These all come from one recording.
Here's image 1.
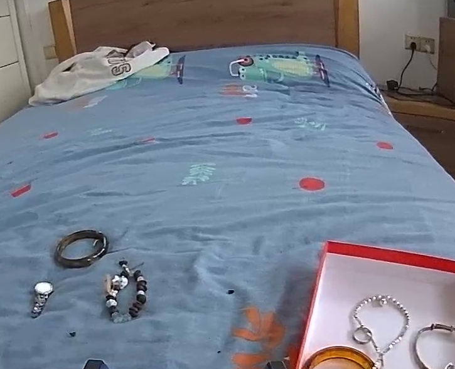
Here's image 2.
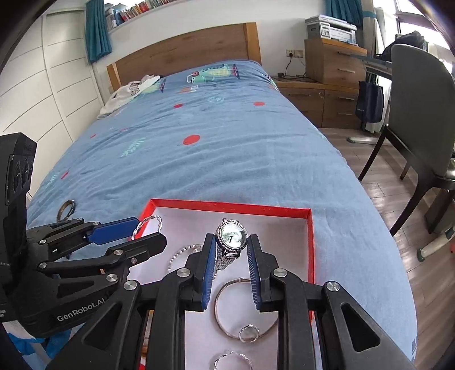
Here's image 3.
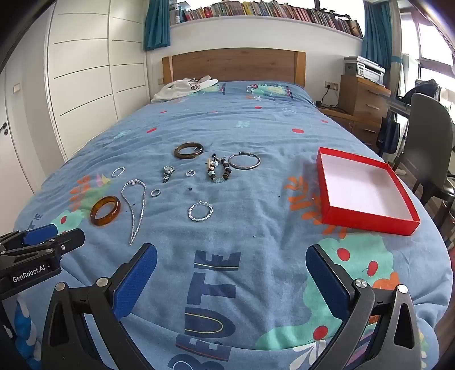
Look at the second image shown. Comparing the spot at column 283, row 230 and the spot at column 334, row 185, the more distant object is the spot at column 334, row 185.
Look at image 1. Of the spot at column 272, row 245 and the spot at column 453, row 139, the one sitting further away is the spot at column 453, row 139.
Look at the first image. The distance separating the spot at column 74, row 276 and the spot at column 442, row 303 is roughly 449 mm.
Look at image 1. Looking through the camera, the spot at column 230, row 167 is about 732 mm away.
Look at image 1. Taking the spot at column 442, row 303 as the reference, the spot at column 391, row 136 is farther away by 555 mm.
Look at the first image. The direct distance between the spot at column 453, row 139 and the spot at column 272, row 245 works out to 1511 mm.
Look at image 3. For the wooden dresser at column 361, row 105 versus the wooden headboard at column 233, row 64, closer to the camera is the wooden dresser.
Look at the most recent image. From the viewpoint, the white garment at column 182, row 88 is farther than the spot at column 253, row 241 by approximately 1096 mm.
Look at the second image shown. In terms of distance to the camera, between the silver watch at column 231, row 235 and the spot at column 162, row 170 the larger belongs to the spot at column 162, row 170.
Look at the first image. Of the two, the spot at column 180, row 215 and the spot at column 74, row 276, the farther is the spot at column 180, row 215.
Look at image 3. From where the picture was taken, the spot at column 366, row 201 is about 272 mm away.
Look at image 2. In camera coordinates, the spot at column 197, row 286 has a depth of 69 mm.
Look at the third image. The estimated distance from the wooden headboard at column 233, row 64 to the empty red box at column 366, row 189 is 1808 mm.
